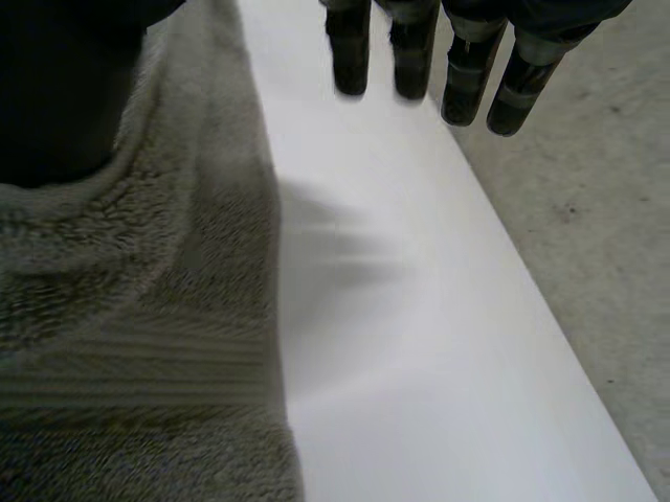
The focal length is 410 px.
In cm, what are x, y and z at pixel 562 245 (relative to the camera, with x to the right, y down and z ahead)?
(27.6, -0.3, 48.9)

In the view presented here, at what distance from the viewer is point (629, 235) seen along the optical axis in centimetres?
44.6

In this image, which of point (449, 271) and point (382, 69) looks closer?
point (449, 271)

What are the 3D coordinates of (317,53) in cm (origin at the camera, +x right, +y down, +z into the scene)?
(-1.3, -18.3, 38.8)

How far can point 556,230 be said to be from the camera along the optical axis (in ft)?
1.619

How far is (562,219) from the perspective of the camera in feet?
1.605

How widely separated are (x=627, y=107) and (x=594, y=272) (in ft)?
0.609

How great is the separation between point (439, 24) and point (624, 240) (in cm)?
38.8

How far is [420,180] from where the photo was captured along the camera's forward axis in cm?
41.3

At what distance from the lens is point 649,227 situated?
434mm

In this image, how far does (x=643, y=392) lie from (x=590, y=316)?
0.090 m

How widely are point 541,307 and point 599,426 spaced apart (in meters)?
0.131

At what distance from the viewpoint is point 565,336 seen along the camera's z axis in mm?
482

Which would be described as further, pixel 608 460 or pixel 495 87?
pixel 495 87

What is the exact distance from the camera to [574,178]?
18.97 inches

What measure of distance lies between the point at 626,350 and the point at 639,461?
116 millimetres

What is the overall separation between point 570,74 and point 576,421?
0.389m

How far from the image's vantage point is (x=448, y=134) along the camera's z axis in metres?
0.575

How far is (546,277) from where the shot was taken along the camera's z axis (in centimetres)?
49.8

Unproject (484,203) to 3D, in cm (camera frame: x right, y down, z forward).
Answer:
(19.5, -5.7, 52.7)
